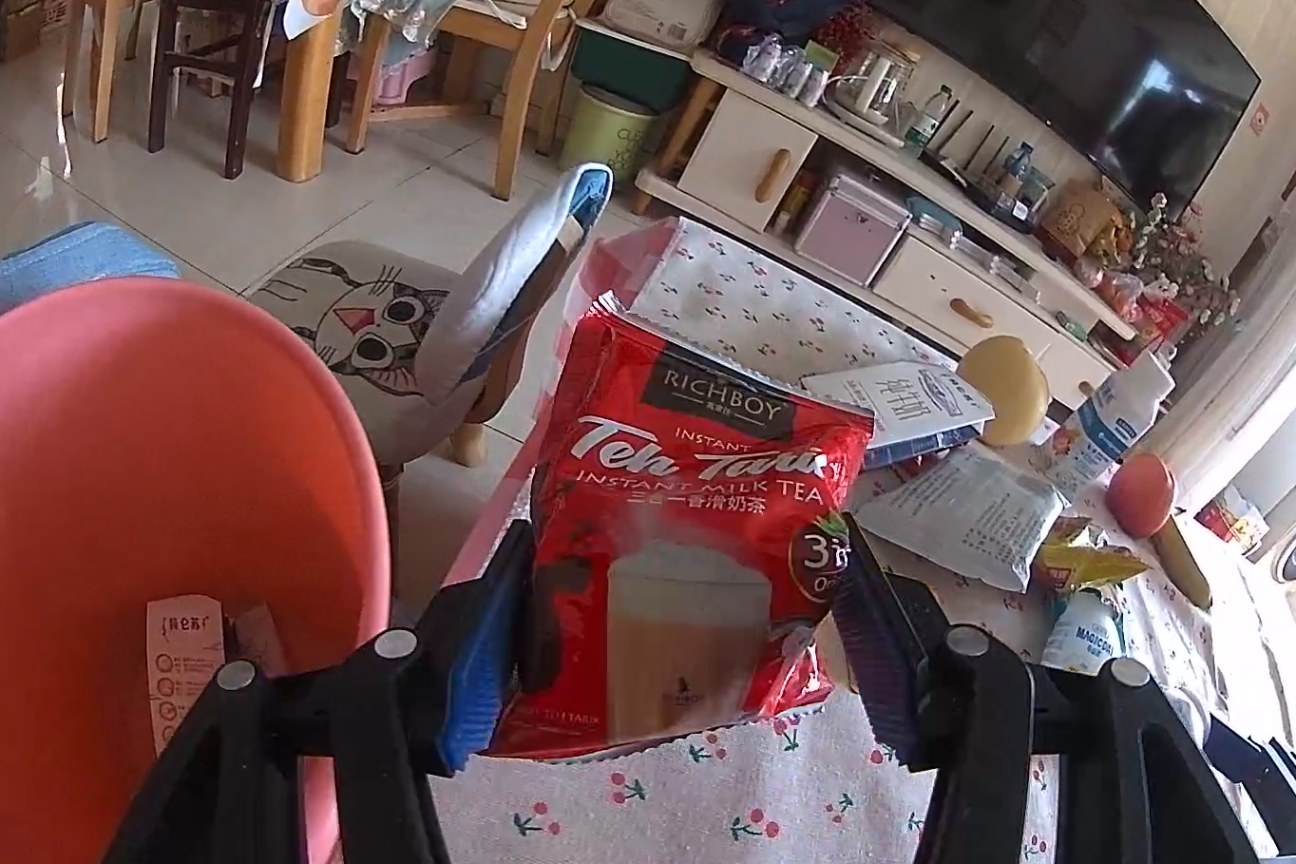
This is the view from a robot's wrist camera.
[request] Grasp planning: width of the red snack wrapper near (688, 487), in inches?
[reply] Around 2 inches, I'd say.
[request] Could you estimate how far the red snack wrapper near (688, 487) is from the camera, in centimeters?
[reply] Estimated at 11 centimeters.
